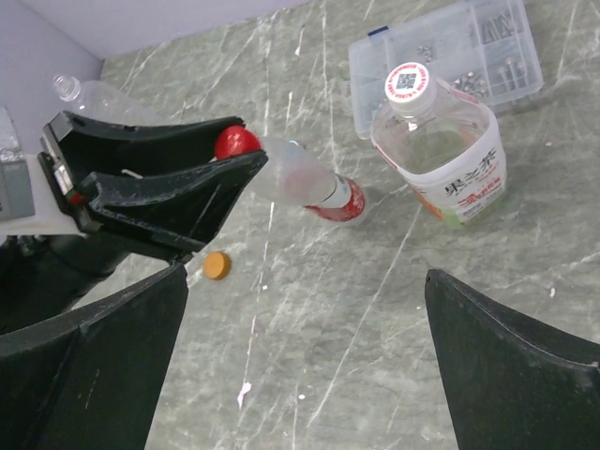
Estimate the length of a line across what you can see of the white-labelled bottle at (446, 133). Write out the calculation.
Physical span ≈ 7.3 cm
Edges: (403, 177), (478, 102)
Apparent span = √((478 − 403)² + (177 − 102)²) = 106 px
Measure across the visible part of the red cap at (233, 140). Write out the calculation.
Physical span ≈ 3.1 cm
Edges: (214, 146), (254, 135)
Apparent span = √((254 − 214)² + (146 − 135)²) = 41 px
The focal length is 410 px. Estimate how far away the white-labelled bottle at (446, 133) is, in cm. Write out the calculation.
Distance from the camera = focal length × physical span / apparent span = 410 × 7.3 / 106 = 28.2 cm
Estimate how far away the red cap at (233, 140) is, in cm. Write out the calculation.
Distance from the camera = focal length × physical span / apparent span = 410 × 3.1 / 41 = 31.0 cm
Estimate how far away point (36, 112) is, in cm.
78.1
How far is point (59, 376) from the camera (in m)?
0.077
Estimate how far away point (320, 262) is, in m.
0.509
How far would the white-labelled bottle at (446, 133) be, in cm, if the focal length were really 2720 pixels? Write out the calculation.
Distance from the camera = focal length × physical span / apparent span = 2720 × 7.3 / 106 = 187.3 cm
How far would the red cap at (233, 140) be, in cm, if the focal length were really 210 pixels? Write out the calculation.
Distance from the camera = focal length × physical span / apparent span = 210 × 3.1 / 41 = 15.9 cm
